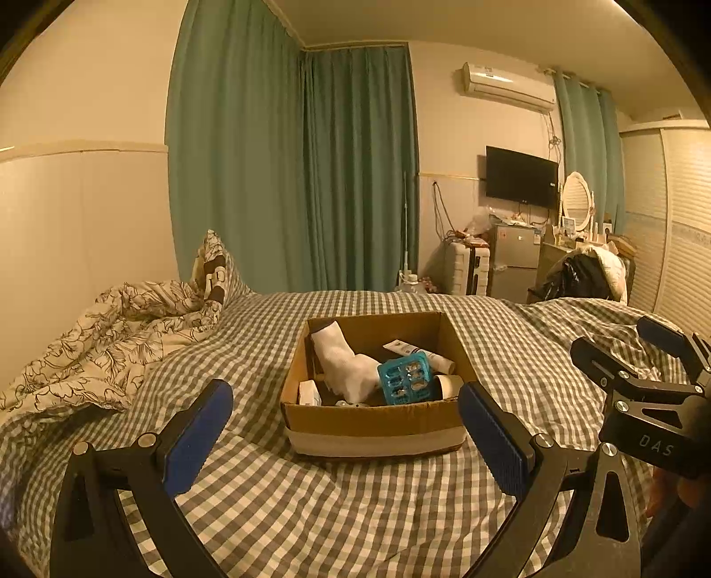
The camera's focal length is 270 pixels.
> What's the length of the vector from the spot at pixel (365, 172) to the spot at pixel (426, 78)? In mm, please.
1084 mm.
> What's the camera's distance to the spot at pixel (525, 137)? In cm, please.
165.1 cm.
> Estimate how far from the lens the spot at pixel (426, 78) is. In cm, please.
166.7 cm.
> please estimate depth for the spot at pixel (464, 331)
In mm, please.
531 mm.
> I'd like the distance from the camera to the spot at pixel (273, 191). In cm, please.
150.7 cm.
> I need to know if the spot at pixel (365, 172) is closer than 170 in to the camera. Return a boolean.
True
